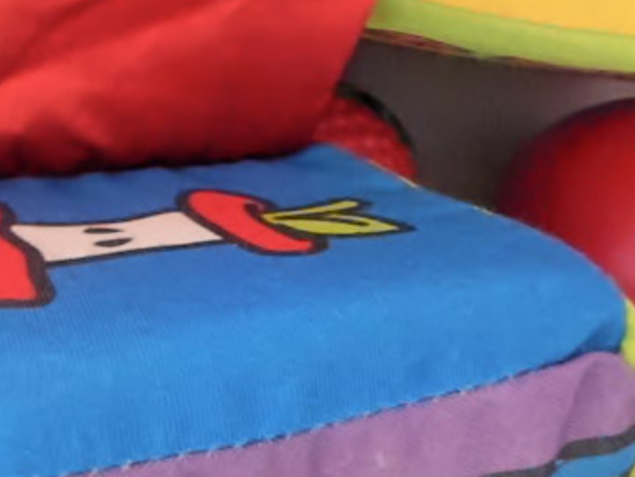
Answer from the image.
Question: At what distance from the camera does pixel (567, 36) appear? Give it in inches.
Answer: 5.0 in

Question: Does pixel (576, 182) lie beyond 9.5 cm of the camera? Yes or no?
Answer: yes

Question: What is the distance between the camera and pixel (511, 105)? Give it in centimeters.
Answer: 20.0 cm

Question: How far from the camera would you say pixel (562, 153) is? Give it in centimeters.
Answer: 17.6 cm

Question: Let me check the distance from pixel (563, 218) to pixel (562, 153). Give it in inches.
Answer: 0.5 in

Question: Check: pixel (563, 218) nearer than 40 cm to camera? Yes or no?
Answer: yes

